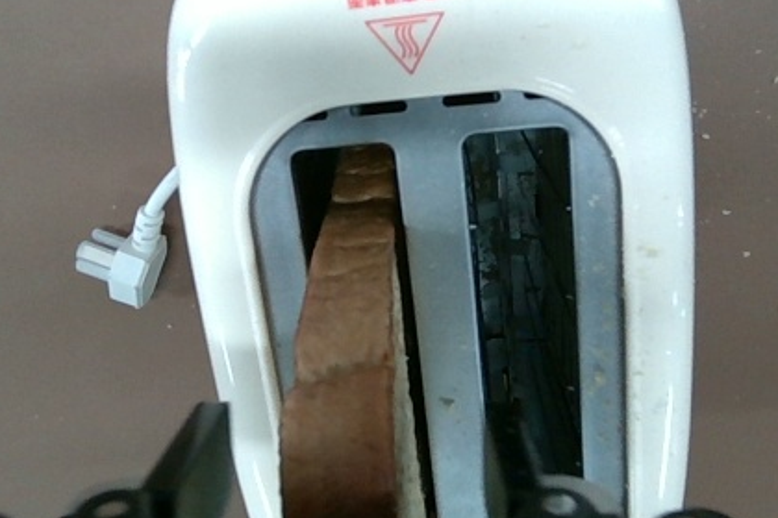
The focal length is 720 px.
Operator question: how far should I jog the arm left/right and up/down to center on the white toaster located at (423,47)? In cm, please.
right: 1.5; up: 8.8
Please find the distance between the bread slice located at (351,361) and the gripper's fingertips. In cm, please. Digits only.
4.3
